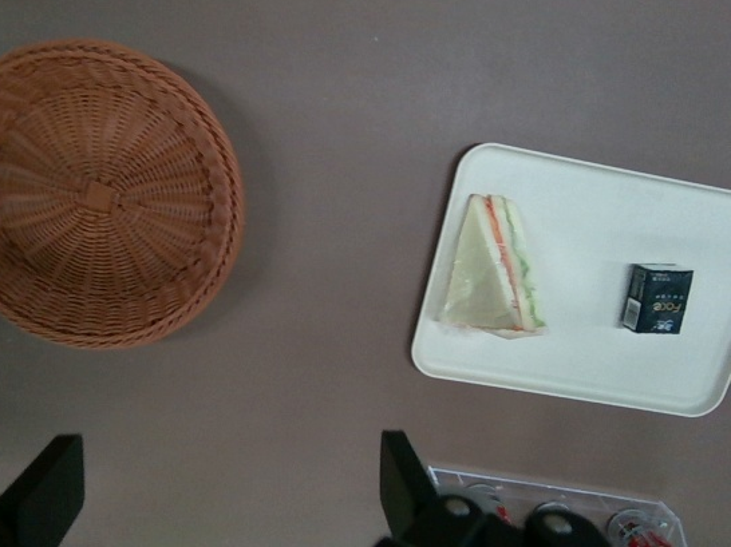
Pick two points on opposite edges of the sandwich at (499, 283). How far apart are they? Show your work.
True size ≈ 12.8 cm
Endpoints: (489, 331), (516, 214)
Size in the image = √((516 - 489)² + (331 - 214)²) = 120 px
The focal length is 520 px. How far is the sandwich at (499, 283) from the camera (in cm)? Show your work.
Distance = focal length × true size / size in the image = 520 × 12.8 / 120 = 55.5 cm
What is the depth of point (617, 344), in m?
0.591
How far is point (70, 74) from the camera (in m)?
0.478
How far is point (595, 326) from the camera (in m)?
0.585
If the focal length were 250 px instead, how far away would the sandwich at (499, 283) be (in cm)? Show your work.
Distance = focal length × true size / size in the image = 250 × 12.8 / 120 = 26.7 cm
